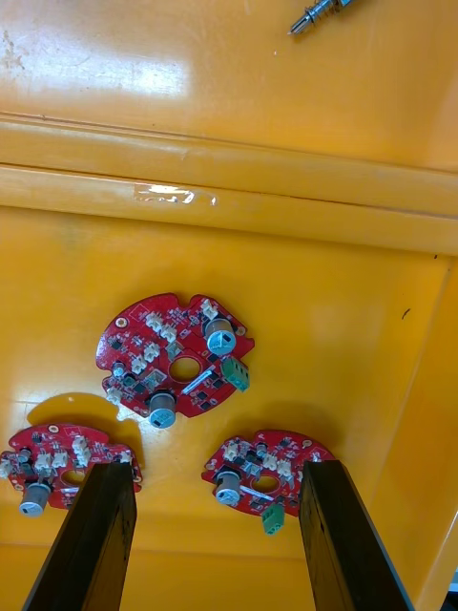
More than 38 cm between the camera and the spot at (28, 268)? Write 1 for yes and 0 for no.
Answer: 0
